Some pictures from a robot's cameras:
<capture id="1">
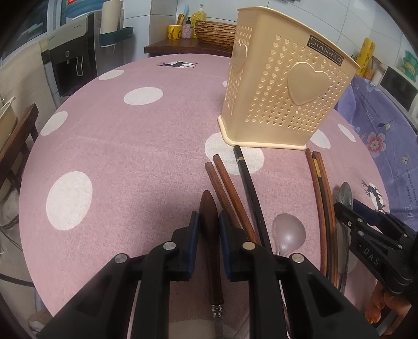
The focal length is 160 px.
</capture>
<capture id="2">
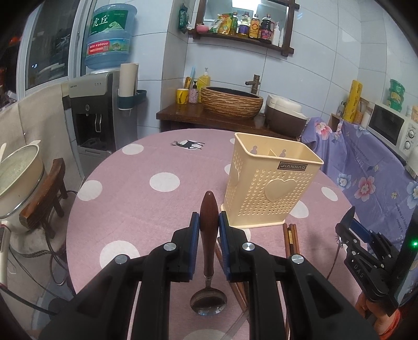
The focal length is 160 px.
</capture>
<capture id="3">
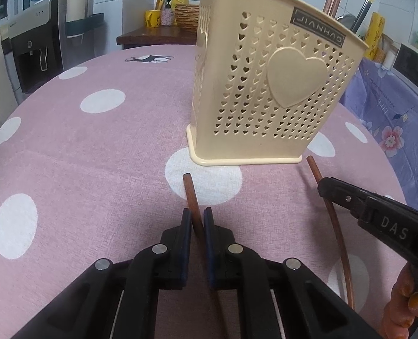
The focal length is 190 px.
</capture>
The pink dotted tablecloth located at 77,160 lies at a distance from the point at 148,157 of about 7.6 cm.
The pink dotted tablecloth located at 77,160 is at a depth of 15.1 cm.
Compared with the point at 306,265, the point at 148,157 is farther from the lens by 4.5 cm.
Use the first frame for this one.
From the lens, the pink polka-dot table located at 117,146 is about 16.3 cm away.
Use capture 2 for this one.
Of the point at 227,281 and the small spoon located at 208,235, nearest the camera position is the small spoon located at 208,235.
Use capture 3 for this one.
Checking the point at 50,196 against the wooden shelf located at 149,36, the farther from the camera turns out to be the wooden shelf located at 149,36.
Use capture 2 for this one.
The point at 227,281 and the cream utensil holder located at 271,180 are 16.2 cm apart.
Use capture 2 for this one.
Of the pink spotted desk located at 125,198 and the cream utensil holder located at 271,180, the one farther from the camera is the pink spotted desk.
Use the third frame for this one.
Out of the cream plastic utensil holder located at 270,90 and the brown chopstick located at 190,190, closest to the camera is the cream plastic utensil holder.
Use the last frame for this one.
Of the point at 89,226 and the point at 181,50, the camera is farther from the point at 181,50.
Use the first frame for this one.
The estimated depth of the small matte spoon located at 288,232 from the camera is 13.3 cm.
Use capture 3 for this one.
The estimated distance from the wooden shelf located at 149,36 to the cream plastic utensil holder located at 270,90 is 70.4 cm.
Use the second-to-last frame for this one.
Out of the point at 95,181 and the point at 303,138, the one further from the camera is the point at 303,138.
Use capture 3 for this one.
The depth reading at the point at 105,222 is 12.2 cm.
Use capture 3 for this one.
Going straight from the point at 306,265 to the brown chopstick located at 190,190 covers 11.8 cm.
